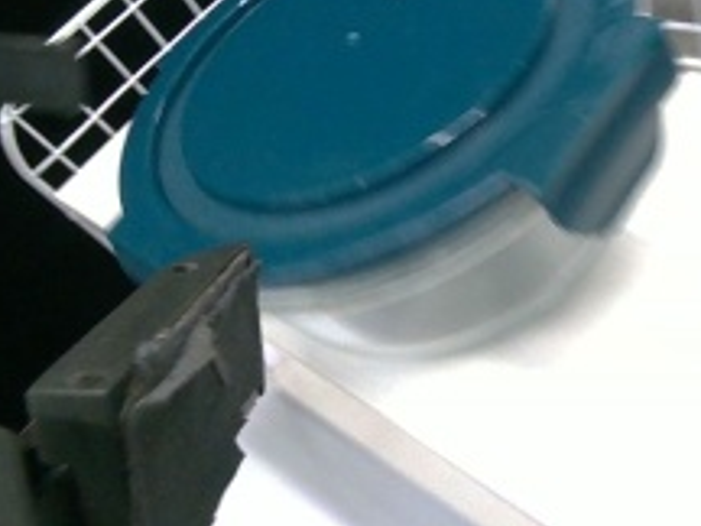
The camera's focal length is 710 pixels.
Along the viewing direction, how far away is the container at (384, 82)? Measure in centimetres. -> 17.3cm.
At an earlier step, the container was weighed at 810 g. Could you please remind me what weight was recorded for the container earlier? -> It was 810 g.
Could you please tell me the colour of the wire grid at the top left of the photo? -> The wire grid is white.
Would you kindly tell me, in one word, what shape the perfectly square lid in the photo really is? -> Round
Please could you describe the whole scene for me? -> A clear container with a teal-blue lid sits on a white surface, seen at a tilted angle. Dark gripper parts show at the left side, and a white wire grid is visible at the top left. The photo is slightly blurry.
